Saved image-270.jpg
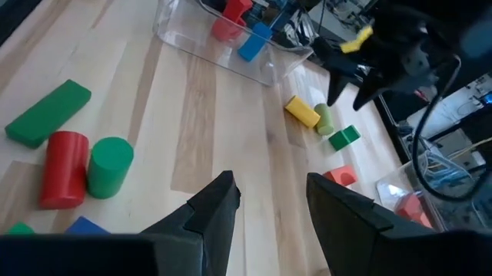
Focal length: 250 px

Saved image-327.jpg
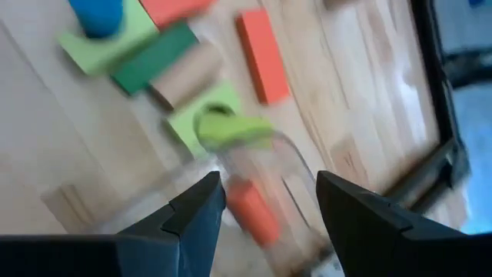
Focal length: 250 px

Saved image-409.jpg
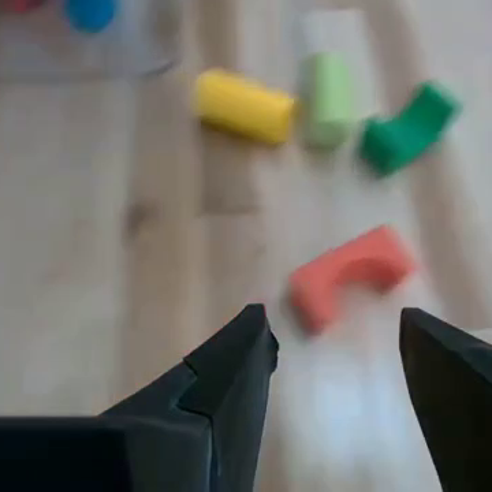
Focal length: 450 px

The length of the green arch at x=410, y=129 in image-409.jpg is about 6.9 centimetres.
